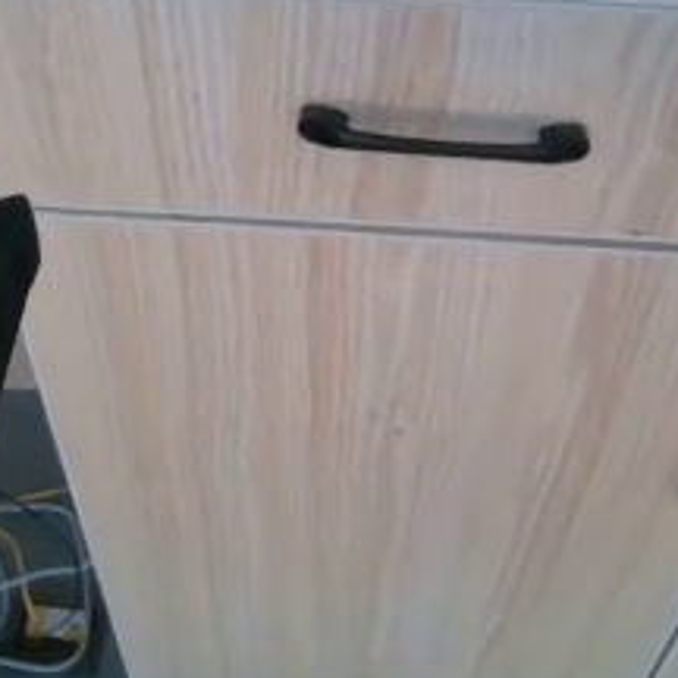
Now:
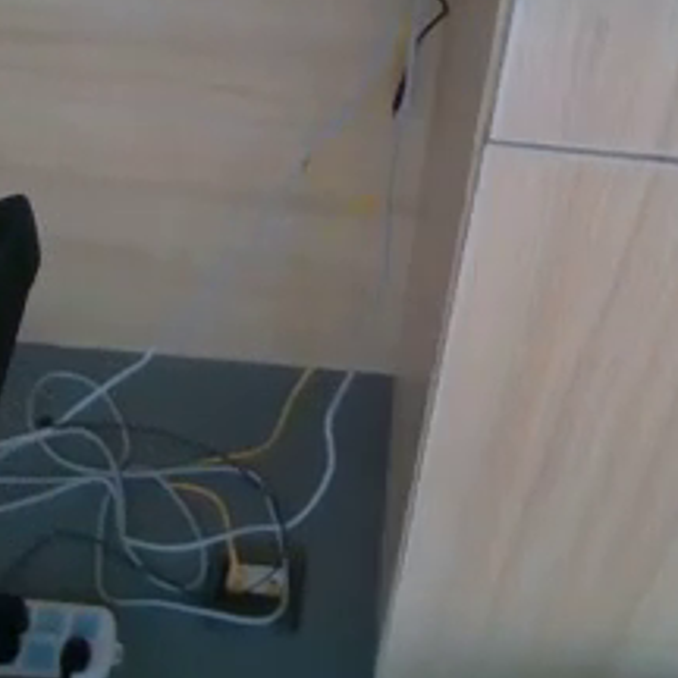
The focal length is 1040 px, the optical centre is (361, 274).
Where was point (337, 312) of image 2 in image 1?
hidden
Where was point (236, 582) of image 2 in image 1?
[35, 627]
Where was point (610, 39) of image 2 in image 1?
[59, 94]
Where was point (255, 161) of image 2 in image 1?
hidden
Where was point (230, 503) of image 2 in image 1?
[24, 545]
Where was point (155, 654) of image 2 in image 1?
out of view
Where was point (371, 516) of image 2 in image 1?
hidden
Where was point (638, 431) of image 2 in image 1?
[287, 489]
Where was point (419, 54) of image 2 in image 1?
hidden
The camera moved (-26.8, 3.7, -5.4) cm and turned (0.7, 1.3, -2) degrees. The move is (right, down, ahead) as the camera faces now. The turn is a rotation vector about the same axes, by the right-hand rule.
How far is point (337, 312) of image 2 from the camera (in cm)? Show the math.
In image 1: hidden, so can't triangulate
Depth by eye ≈ 137.2 cm
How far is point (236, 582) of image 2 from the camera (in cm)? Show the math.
In image 1: (35, 627)
Lens distortion: small
With the camera's turn undone = (35, 627) rotated by (-0.7, -1.3, 2) degrees = (-5, 632)
Disparity in x = -5 - 236 = -241 px
Pixels from centre = -5 - 361 = -366 px
Depth = (focal length · move right - pixels from centre · move ahead) / disparity = (1040 · (-26.8) - (-366) · (-5.4)) / (-241) = (-27872 - 1976.4) / (-241) = -29848.4 / (-241) = 123.9 cm
